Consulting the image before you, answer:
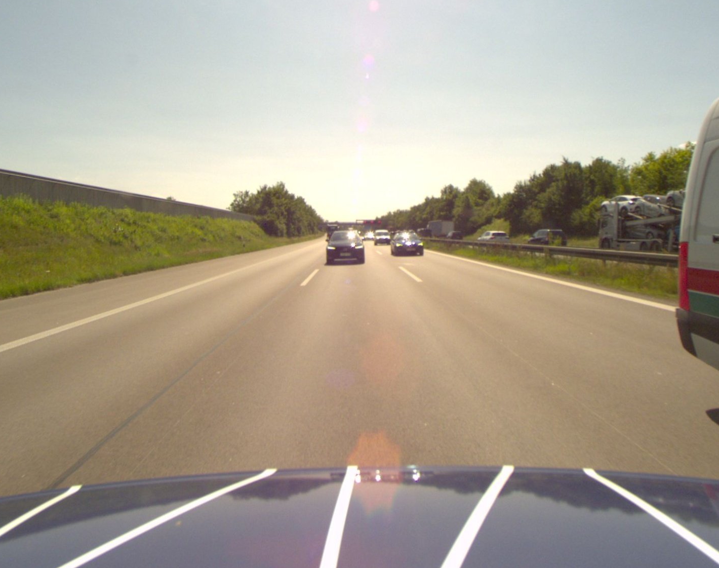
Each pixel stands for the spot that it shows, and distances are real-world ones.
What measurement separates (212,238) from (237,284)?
33.9 metres

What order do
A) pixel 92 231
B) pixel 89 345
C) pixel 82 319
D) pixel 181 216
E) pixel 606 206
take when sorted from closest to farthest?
pixel 606 206, pixel 89 345, pixel 82 319, pixel 92 231, pixel 181 216

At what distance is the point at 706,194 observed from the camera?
3.64 meters

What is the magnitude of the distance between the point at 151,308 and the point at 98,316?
1.12 metres

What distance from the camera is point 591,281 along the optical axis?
5.24m

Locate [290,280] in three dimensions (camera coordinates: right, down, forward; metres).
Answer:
(-2.48, -0.16, 16.22)

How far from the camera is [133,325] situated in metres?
9.10

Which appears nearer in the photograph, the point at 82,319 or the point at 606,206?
the point at 606,206

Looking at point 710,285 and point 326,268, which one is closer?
point 710,285

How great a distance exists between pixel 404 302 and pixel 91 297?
30.6 feet

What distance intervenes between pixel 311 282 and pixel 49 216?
65.1 ft

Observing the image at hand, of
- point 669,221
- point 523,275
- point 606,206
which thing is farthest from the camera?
point 523,275

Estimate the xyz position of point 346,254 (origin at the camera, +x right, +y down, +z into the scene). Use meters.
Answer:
(-0.73, -1.51, 22.25)

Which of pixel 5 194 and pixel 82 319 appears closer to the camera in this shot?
pixel 82 319

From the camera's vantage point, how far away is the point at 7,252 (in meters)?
19.3

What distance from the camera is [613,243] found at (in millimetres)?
4928

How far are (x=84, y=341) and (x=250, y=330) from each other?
2719mm

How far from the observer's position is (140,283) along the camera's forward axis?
17331mm

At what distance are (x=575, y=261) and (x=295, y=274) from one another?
13896mm

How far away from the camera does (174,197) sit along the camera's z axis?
48.0 m

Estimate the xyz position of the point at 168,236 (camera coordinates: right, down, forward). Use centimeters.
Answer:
(-1590, -407, 3761)

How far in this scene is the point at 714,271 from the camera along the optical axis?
11.8ft

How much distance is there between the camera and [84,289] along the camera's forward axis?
15773 mm
